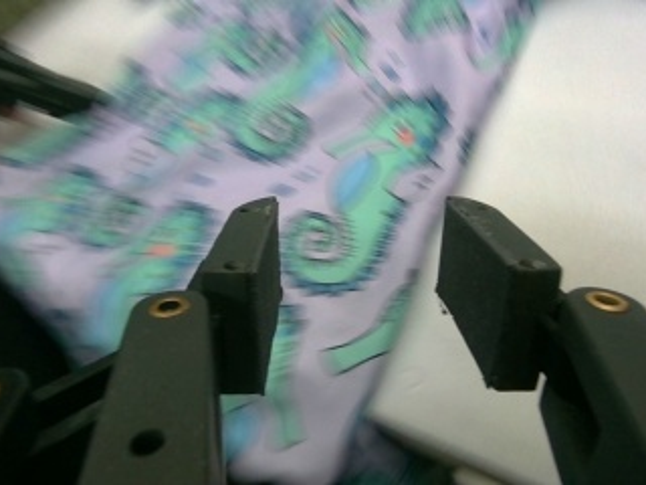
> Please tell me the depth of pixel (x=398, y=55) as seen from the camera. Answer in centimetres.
approximately 25.8 centimetres
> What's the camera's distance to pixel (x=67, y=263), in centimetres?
approximately 24.0 centimetres
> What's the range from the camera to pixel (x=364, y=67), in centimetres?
approximately 25.5 centimetres
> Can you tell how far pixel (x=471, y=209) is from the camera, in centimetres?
approximately 10.0 centimetres
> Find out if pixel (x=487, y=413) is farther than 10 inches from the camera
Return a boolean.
false
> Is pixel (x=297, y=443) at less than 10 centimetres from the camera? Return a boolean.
false
